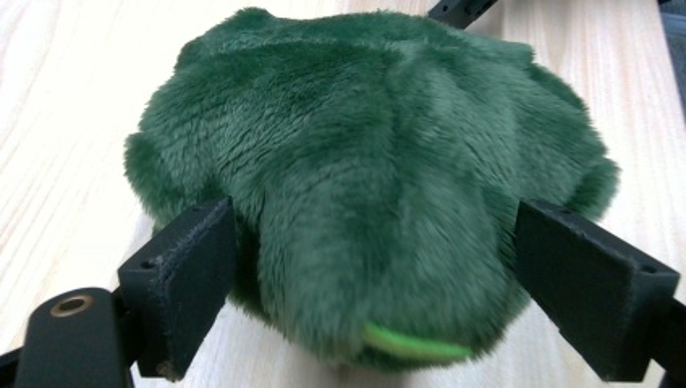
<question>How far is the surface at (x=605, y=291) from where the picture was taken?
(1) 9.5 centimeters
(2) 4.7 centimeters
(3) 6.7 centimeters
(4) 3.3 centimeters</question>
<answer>3</answer>
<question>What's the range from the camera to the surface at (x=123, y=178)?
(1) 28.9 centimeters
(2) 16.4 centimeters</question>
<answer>2</answer>
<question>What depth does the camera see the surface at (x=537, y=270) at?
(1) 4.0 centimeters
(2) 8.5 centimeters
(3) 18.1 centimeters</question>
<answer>2</answer>
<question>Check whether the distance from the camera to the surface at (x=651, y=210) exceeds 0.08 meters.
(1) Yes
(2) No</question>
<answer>1</answer>
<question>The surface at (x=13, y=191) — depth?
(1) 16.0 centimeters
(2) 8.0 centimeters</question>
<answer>1</answer>
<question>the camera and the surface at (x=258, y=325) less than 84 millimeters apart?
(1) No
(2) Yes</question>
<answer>1</answer>
